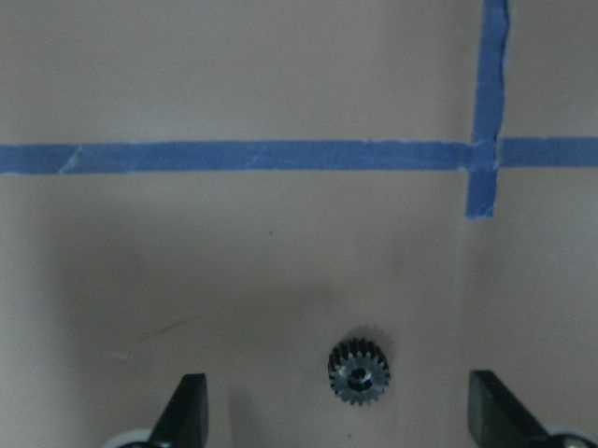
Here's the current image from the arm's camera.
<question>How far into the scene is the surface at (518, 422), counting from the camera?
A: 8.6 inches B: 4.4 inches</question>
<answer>B: 4.4 inches</answer>
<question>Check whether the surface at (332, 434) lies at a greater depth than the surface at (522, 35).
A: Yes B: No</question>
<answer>A: Yes</answer>
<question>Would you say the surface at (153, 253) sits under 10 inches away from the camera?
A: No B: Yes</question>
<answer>B: Yes</answer>
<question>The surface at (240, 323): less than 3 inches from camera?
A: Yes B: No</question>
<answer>B: No</answer>
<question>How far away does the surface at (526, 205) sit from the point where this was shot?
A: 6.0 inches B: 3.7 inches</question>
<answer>A: 6.0 inches</answer>
